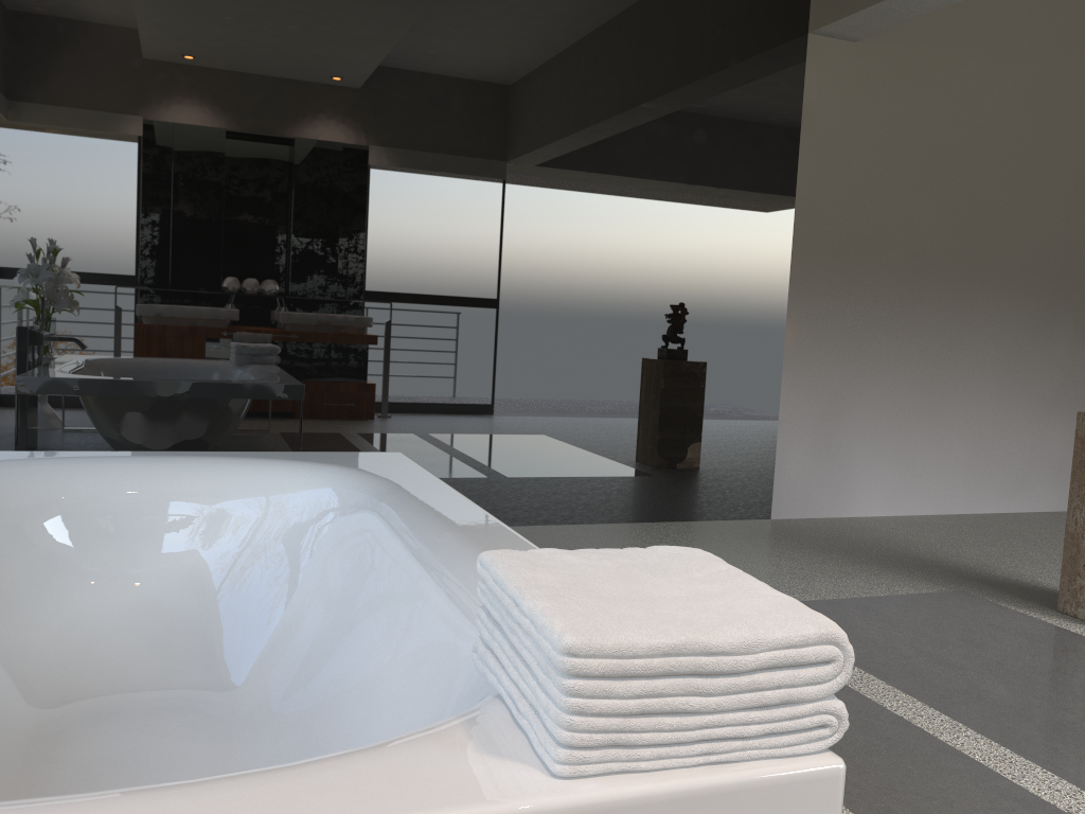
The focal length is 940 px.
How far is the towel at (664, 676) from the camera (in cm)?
100.7
